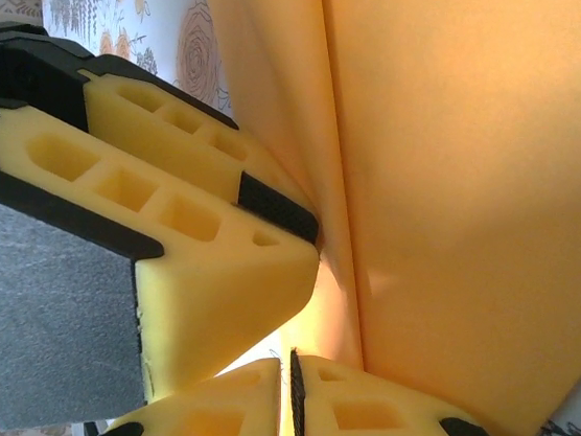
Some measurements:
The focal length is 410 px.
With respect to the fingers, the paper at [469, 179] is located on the right.
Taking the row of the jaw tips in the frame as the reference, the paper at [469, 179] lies above it.
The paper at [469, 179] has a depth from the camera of 6.6 centimeters.
